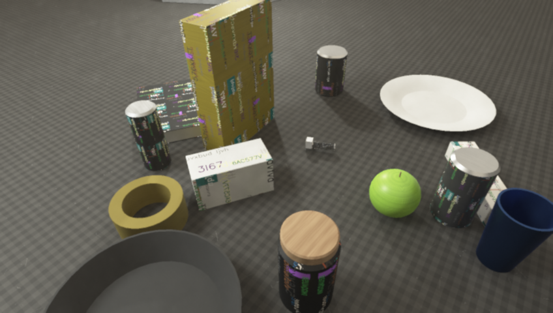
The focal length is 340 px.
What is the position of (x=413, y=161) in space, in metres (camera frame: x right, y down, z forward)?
(0.273, 0.010, 0.674)

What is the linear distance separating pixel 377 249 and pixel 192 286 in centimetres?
28.0

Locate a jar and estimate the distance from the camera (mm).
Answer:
(308, 261), 361 mm

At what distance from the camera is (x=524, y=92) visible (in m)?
0.87

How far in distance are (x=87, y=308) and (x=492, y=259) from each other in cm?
56.0

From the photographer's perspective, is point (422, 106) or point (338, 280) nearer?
point (338, 280)

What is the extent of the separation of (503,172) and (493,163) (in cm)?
20.3

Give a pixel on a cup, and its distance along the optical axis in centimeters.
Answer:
(511, 235), 43.1 centimeters

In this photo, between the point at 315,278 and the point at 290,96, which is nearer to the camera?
the point at 315,278

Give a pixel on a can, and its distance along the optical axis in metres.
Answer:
(330, 70), 0.822 metres

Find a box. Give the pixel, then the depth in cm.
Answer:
[231,70], 60.3 cm

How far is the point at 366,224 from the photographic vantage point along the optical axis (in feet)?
1.82

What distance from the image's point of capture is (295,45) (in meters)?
1.13

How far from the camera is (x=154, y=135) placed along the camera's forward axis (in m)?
0.61

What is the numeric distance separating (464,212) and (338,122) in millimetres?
346

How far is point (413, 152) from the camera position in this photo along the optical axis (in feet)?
2.28

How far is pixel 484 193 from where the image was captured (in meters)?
0.49

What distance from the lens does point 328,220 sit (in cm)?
39.5

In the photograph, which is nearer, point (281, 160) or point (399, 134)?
point (281, 160)

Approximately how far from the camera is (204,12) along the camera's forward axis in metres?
0.57

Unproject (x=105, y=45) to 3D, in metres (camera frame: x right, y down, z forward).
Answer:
(-0.588, -0.383, 1.164)
